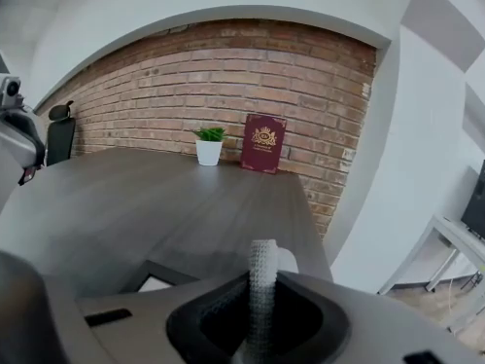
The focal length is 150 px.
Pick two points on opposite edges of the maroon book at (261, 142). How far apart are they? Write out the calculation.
True size ≈ 15.0 cm
Opposite edges: (243, 139), (280, 146)
Apparent size = sqrt((280 - 243)^2 + (146 - 139)^2) = 38 px
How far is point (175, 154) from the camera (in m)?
0.691
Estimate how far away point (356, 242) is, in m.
0.552
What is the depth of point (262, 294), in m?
0.082
